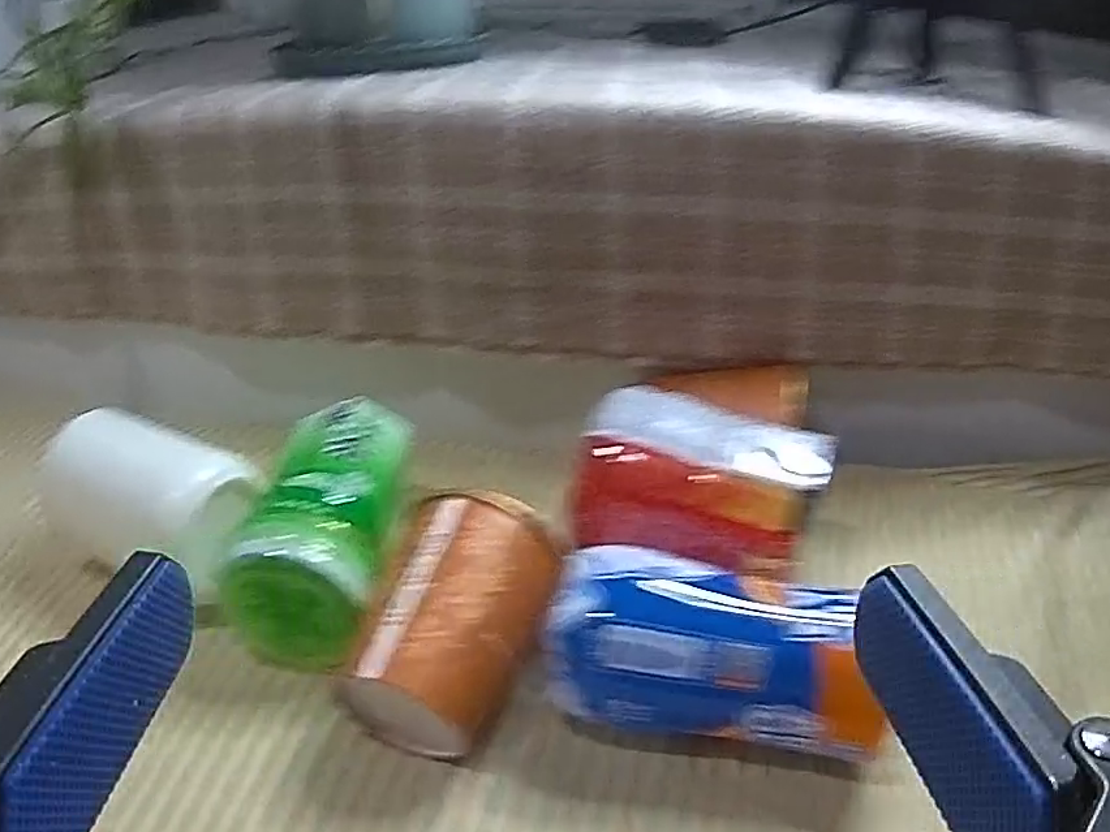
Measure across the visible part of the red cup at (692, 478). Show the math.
Real span ≈ 9.3 cm
Endpoints: (580, 459), (810, 498)
Apparent span = √((810 - 580)² + (498 - 459)²) = 233 px
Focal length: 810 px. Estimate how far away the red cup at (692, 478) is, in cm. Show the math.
Distance from the camera = focal length · real span / apparent span = 810 · 9.3 / 233 = 32.3 cm
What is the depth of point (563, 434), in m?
0.454
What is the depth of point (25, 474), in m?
0.426
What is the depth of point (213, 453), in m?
0.337
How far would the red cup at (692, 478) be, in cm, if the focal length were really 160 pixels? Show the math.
Distance from the camera = focal length · real span / apparent span = 160 · 9.3 / 233 = 6.4 cm
